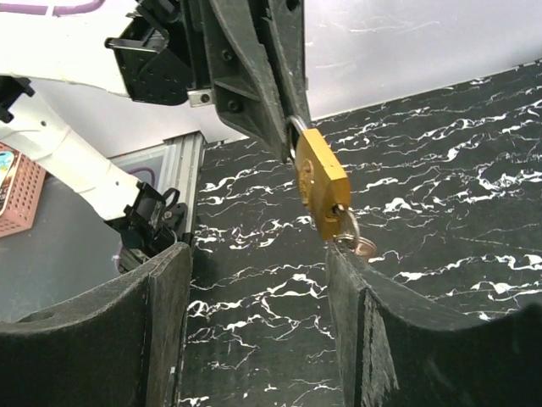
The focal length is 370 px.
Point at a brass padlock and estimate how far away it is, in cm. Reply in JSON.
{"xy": [323, 182], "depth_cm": 13.7}
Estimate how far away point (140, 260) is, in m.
0.669
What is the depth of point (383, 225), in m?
0.576
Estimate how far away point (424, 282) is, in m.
0.503
